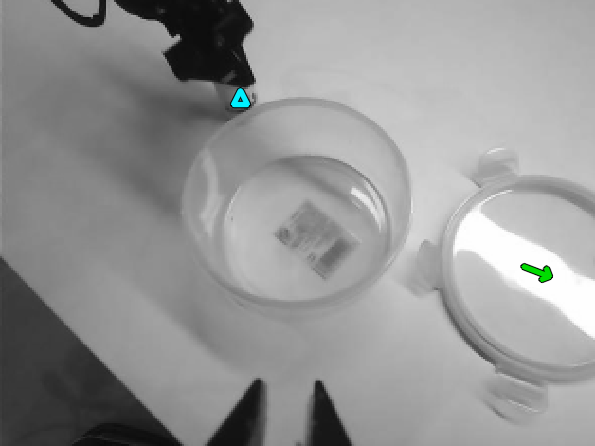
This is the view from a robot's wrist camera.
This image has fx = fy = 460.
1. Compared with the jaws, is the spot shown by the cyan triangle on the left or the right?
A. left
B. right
A
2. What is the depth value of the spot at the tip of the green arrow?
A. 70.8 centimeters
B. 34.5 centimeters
B
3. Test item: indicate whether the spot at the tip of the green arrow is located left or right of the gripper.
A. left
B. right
B
